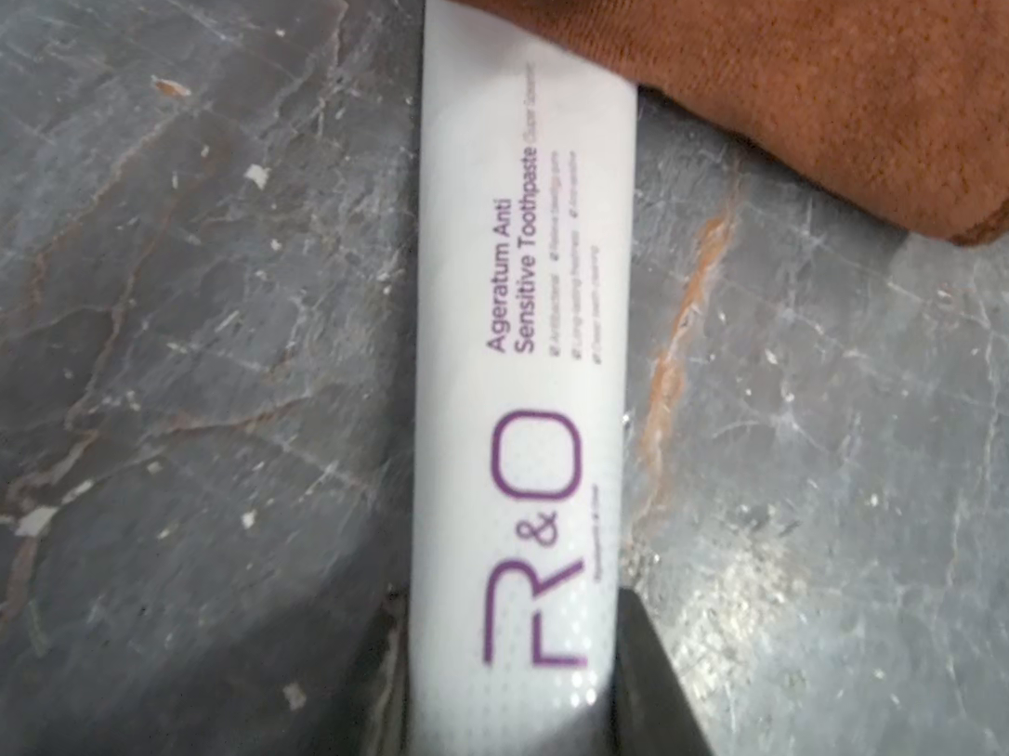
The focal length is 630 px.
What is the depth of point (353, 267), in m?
0.116
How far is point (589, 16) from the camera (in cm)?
11.8
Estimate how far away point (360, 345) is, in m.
0.111
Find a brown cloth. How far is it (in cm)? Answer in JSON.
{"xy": [866, 19], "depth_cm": 11.0}
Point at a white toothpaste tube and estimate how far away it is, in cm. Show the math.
Location: (526, 202)
Edge pixels: (416, 427), (621, 432)
Apparent size = √((621 - 416)² + (432 - 427)²) = 205 px
Physical size ≈ 3.2 cm
Distance from the camera = focal length × physical size / apparent size = 630 × 3.2 / 205 = 9.8 cm
